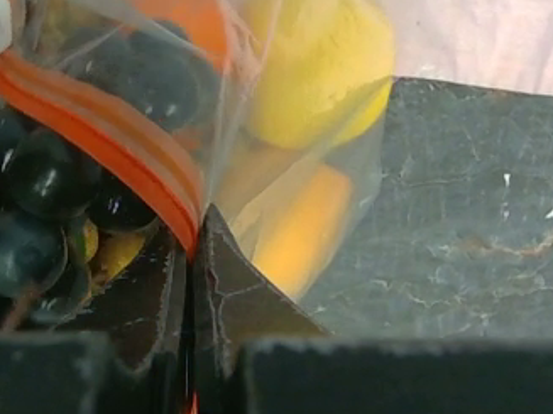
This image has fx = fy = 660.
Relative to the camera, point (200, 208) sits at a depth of 5 inches.
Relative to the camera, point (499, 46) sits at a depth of 16 inches.
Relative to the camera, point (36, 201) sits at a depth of 5 inches.
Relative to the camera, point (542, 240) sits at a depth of 19 inches.
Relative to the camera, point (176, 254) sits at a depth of 4 inches.
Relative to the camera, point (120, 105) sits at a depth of 5 inches.
